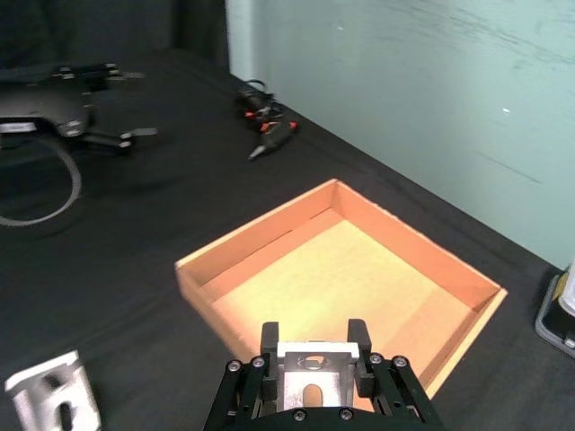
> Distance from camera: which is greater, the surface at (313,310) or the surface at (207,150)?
the surface at (207,150)
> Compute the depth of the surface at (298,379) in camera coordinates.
14.8cm
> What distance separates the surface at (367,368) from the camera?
13.9cm
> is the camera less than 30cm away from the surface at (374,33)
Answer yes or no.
no
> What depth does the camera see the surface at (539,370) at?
29.6cm
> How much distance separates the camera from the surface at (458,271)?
32.9cm
